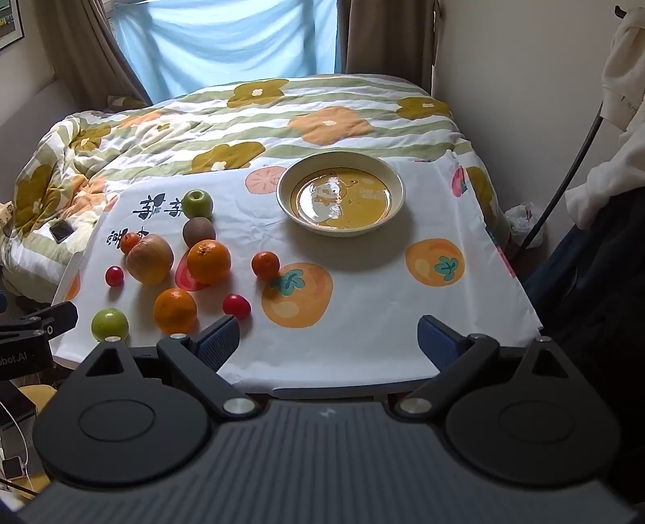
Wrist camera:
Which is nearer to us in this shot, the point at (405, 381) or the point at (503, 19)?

That's the point at (405, 381).

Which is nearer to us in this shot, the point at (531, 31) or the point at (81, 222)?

That's the point at (531, 31).

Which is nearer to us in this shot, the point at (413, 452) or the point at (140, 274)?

That's the point at (413, 452).

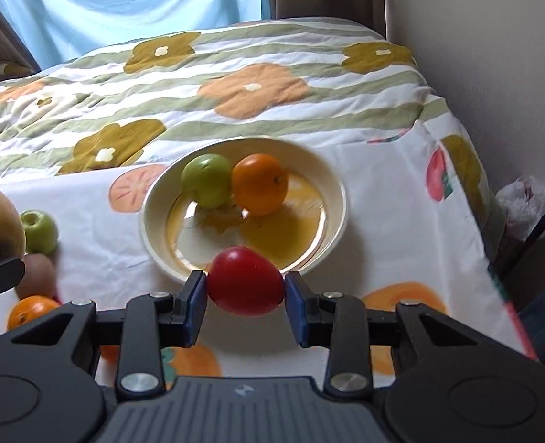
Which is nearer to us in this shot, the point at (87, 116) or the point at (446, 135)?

That's the point at (446, 135).

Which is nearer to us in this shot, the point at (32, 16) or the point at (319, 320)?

That's the point at (319, 320).

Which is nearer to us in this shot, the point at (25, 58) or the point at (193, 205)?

That's the point at (193, 205).

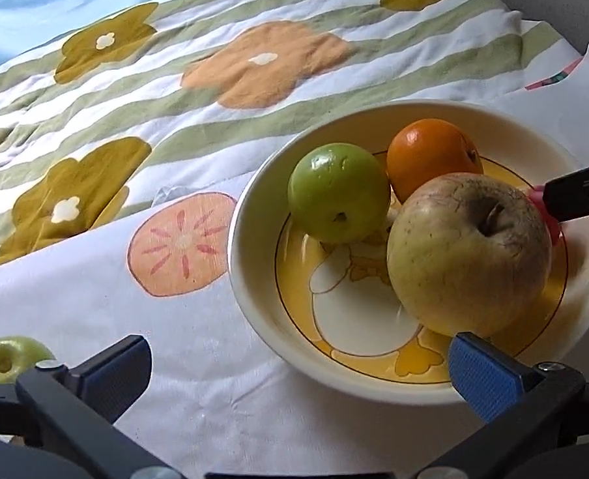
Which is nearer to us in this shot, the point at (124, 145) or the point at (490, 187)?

That's the point at (490, 187).

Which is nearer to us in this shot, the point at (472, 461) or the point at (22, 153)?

That's the point at (472, 461).

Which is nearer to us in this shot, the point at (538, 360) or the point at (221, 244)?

That's the point at (538, 360).

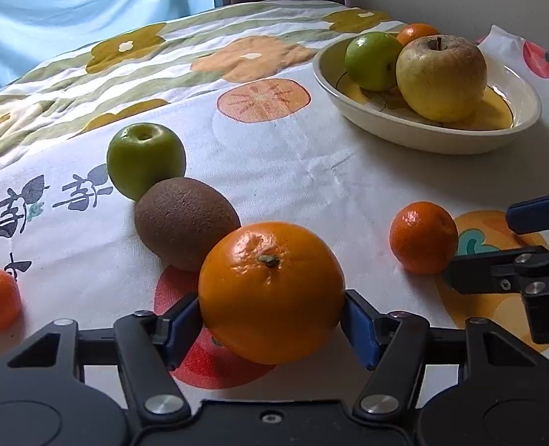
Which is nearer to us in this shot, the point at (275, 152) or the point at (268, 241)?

That's the point at (268, 241).

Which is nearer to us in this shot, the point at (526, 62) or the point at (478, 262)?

That's the point at (478, 262).

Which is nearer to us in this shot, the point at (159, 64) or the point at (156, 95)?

That's the point at (156, 95).

